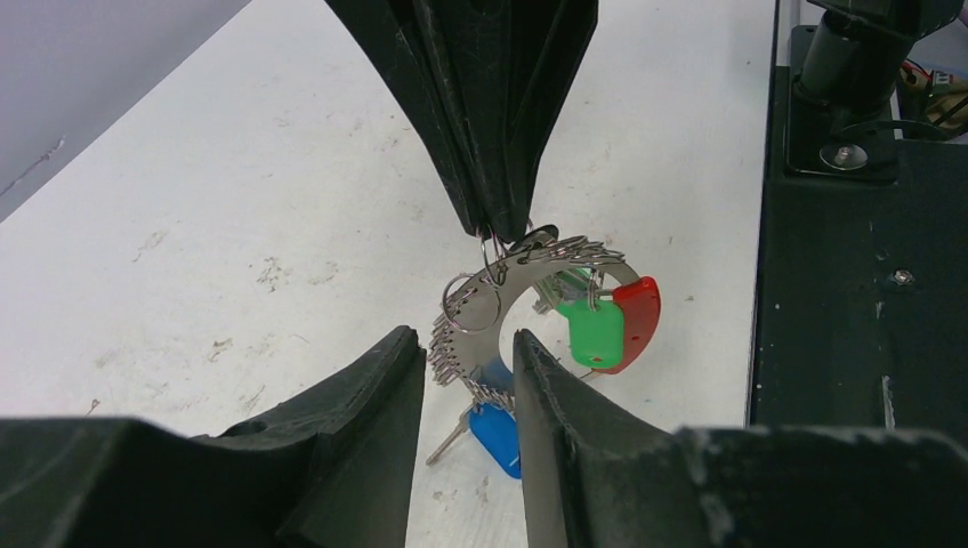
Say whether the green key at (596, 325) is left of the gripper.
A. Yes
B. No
B
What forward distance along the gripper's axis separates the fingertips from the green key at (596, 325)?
18 millimeters
